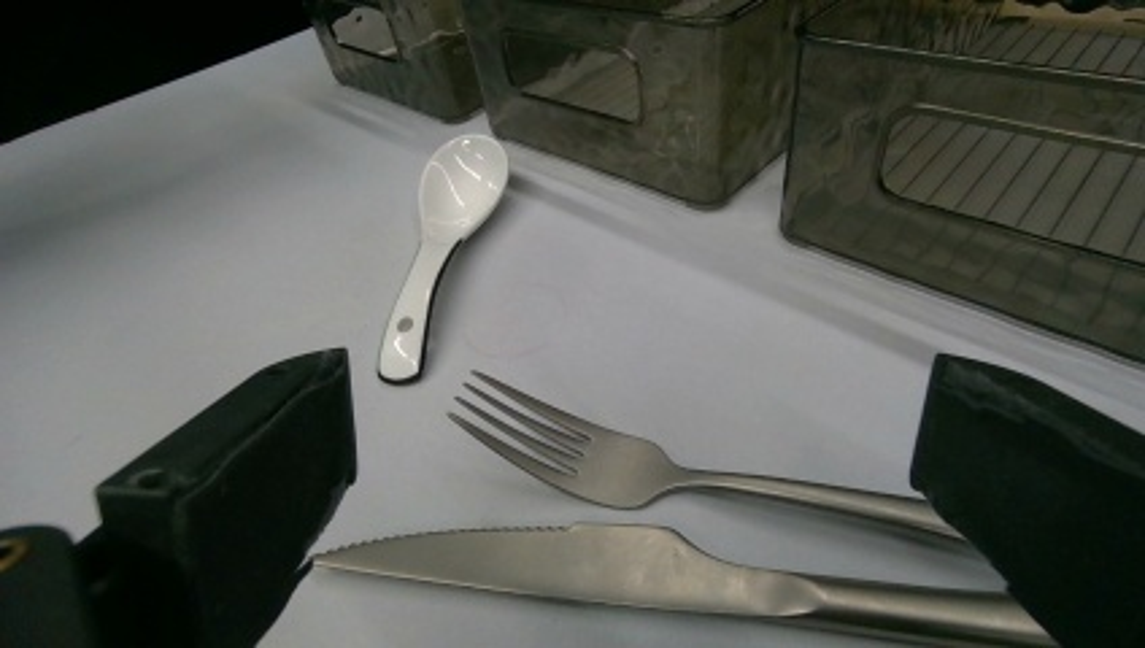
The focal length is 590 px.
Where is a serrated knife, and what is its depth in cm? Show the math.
Pixel: (630, 565)
Endpoints: (683, 612), (691, 547)
Size in the image = √((691 - 683)² + (612 - 547)²) = 65 px
Actual size ≈ 1.5 cm
Distance = focal length · actual size / size in the image = 590 · 1.5 / 65 = 13.6 cm
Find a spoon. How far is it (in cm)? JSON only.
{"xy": [465, 168], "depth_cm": 27.1}
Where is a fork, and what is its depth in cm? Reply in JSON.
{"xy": [603, 465], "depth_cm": 16.6}
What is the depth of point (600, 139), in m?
0.263
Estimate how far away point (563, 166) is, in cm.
28.9
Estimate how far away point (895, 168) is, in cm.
24.6
